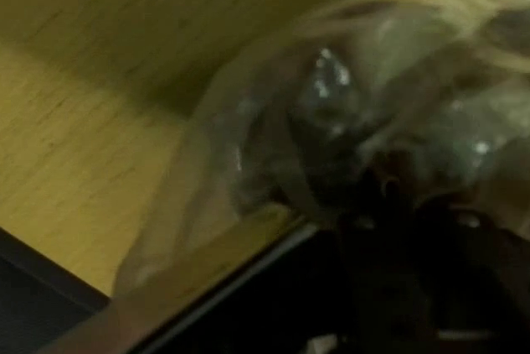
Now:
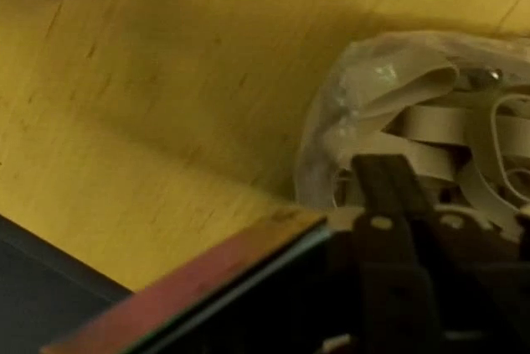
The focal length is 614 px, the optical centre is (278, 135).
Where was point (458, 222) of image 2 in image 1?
on the gripper
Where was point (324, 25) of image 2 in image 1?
out of view
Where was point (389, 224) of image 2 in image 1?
on the gripper
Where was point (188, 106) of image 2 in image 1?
out of view
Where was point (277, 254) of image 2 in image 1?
on the gripper
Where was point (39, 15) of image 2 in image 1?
out of view
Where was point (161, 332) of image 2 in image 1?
on the gripper
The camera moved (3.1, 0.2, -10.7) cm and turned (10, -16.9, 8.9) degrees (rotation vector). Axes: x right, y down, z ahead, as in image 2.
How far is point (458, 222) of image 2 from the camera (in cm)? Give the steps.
Same point in image 1: it moves with the camera, so can't triangulate
Depth by eye ≈ 12.9 cm
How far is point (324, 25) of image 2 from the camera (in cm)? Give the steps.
Same point in image 1: out of view, so can't triangulate
Depth by eye ≈ 36.0 cm
